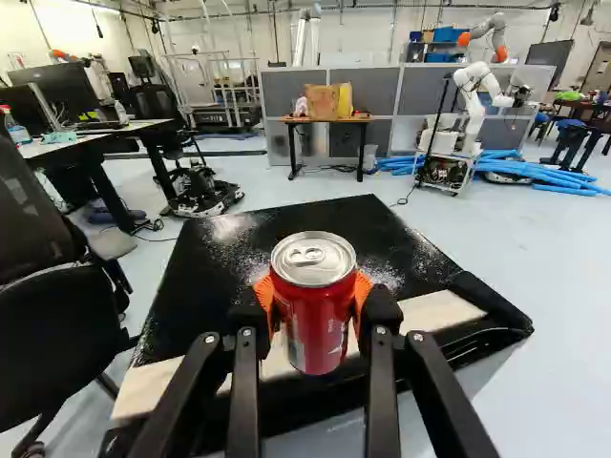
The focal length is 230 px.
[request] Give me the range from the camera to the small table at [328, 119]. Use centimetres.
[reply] 232.6 centimetres.
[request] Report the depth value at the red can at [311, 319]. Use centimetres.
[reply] 14.3 centimetres.
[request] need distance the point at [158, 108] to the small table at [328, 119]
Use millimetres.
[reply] 1620 millimetres.
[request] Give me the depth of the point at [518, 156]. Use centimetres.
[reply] 292.3 centimetres.
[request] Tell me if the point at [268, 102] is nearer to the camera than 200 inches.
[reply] Yep.
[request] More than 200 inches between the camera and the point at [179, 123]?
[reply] Nope.
